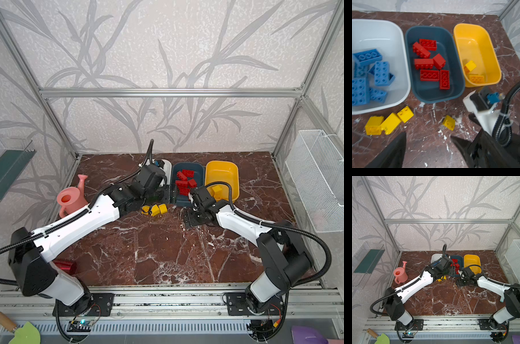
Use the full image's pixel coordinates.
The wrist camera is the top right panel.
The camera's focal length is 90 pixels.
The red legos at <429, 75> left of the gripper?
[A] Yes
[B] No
A
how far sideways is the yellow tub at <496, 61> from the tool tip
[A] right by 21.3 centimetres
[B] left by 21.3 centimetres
A
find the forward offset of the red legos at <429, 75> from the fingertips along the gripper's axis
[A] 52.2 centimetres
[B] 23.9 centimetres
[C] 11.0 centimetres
B
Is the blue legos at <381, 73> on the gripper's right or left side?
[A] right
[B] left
B
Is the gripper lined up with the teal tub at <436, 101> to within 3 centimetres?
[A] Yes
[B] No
B
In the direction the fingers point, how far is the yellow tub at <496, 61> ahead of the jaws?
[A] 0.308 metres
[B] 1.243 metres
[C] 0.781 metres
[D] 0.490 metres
A
